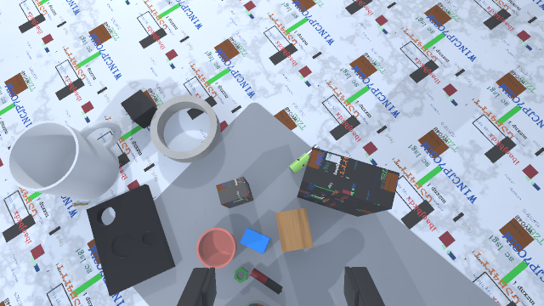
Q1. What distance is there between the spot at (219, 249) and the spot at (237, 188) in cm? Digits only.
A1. 9.5

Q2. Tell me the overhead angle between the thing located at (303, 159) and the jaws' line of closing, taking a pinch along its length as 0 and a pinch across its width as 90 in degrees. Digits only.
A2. 39

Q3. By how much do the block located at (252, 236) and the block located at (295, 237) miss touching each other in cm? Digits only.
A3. 1.2

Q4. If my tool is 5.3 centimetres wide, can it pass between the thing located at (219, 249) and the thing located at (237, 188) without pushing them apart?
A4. No

